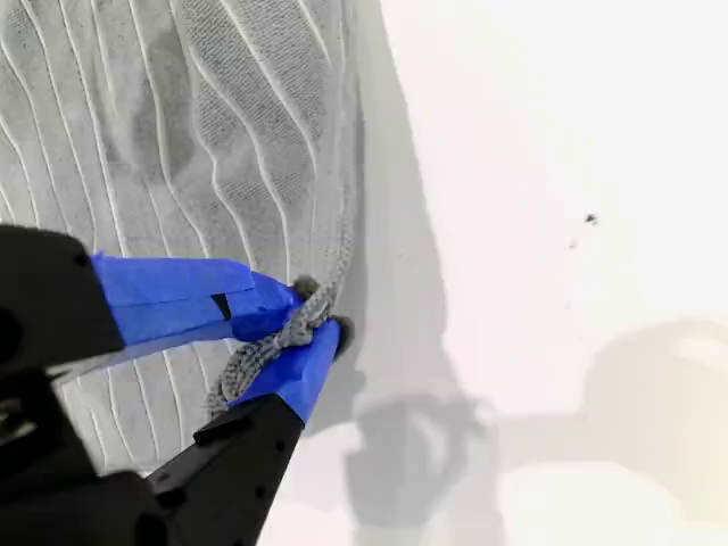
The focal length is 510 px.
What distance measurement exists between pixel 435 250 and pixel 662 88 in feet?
0.258

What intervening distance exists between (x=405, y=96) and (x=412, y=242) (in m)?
0.048

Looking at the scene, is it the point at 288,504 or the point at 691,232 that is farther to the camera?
the point at 288,504

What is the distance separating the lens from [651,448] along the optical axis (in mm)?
157

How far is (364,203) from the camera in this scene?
0.583ft

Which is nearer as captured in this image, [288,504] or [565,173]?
[565,173]

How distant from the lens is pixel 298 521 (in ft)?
0.699

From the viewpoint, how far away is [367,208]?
0.178 m

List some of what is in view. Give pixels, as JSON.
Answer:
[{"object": "towel", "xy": [172, 114]}]

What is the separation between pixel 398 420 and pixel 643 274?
3.73 inches

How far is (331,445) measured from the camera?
7.88 inches

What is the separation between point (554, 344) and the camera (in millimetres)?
162

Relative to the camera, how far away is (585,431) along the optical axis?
0.536 ft

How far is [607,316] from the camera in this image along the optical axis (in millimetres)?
155

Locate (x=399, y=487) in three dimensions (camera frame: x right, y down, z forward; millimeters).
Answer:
(12, 80, 192)

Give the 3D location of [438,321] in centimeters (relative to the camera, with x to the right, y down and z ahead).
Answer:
(2.4, 1.7, 17.6)

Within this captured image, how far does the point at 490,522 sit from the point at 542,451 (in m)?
0.034

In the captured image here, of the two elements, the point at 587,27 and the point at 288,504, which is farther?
the point at 288,504
